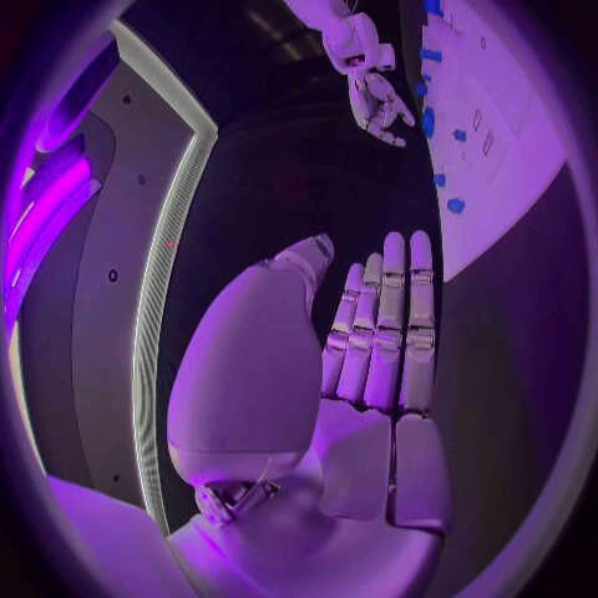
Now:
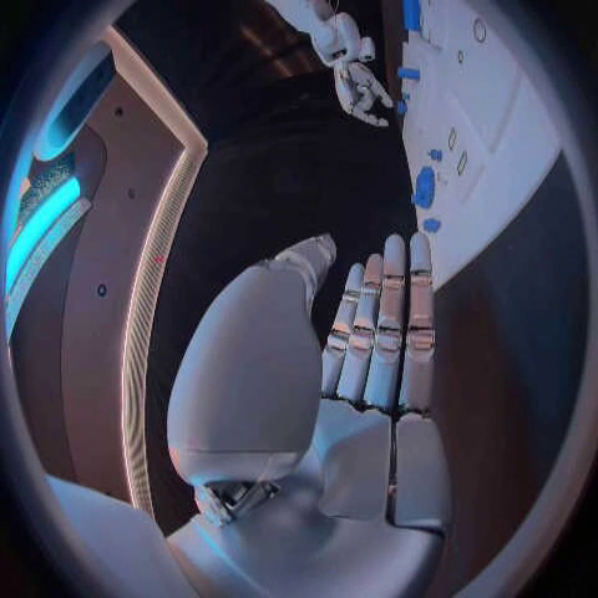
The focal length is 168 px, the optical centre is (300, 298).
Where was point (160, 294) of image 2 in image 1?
[171, 280]
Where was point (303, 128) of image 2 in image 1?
[316, 112]
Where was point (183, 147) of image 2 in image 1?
[193, 133]
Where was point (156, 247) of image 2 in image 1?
[167, 233]
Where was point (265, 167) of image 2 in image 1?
[278, 151]
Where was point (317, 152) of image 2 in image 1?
[330, 136]
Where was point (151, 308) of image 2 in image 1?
[162, 294]
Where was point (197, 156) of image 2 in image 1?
[207, 141]
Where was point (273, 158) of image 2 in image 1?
[285, 142]
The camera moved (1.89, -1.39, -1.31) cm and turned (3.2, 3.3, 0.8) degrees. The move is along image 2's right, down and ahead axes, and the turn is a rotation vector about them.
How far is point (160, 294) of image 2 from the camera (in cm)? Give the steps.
Same point in image 1: (171, 280)
Lens distortion: too large to triangulate
Estimated depth: about 105.1 cm
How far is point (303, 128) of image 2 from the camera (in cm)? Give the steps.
Same point in image 1: (316, 112)
Lens distortion: too large to triangulate
Estimated depth: about 88.3 cm
